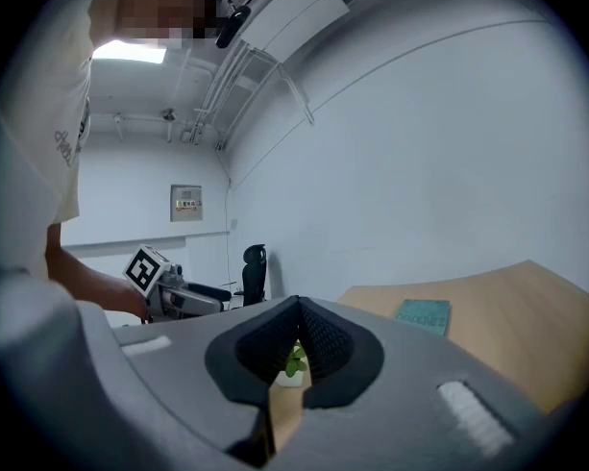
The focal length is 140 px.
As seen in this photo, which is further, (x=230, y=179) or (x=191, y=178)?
(x=230, y=179)

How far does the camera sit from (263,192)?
4.954ft

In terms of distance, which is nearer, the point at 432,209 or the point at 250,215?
the point at 432,209

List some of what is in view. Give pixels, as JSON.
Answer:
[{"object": "plant", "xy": [295, 361]}]

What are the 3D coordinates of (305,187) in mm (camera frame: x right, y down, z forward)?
(81, -372, 1099)

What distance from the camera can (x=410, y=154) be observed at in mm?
563

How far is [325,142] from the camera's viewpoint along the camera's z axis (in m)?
0.92

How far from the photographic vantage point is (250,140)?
5.398 feet

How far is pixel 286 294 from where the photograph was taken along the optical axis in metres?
1.41

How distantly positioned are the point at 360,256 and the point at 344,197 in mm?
381

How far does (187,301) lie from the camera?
190mm

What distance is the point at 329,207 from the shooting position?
38.07 inches

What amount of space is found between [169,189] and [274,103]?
5.771 feet

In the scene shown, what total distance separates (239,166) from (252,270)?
1.52 m

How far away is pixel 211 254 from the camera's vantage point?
192.6 cm

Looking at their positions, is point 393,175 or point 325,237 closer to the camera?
point 393,175

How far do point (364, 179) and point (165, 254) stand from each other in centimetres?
232.7

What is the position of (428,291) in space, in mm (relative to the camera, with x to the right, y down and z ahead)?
(575, 252, 475)
